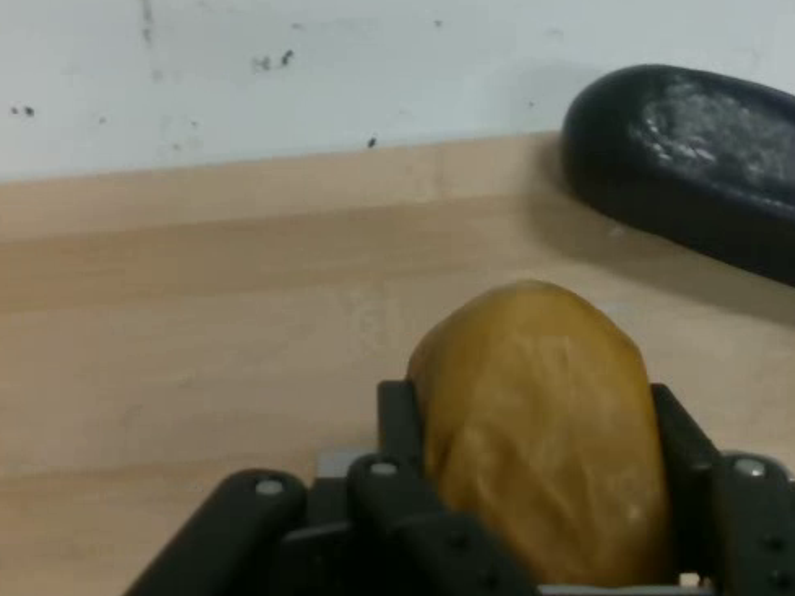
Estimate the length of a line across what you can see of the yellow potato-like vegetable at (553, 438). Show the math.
Physical span ≈ 3.7 cm
Edge pixels: (426, 458), (656, 422)
Apparent span = √((656 − 426)² + (458 − 422)²) = 233 px
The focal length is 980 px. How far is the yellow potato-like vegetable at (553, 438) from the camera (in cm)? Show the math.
Distance from the camera = focal length × physical span / apparent span = 980 × 3.7 / 233 = 15.6 cm
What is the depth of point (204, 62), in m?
0.34
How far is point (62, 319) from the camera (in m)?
0.29
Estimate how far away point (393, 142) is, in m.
0.32
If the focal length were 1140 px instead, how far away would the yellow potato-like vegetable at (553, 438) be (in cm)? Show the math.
Distance from the camera = focal length × physical span / apparent span = 1140 × 3.7 / 233 = 18.1 cm
